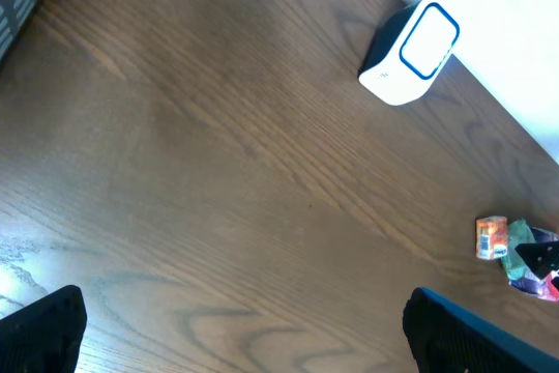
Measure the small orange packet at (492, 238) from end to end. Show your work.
Real span ≈ 8.0 cm
Edges: (492, 217), (492, 259)
Span in pixels = 259 - 217 = 42 px
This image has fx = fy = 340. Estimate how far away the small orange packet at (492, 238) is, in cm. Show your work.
Distance = focal length * real span / span in pixels = 340 * 8.0 / 42 = 64.8 cm
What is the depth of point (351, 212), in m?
0.515
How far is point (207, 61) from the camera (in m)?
0.414
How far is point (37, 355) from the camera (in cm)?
8.0
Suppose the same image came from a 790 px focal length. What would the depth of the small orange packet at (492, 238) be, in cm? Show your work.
Distance = focal length * real span / span in pixels = 790 * 8.0 / 42 = 150.5 cm
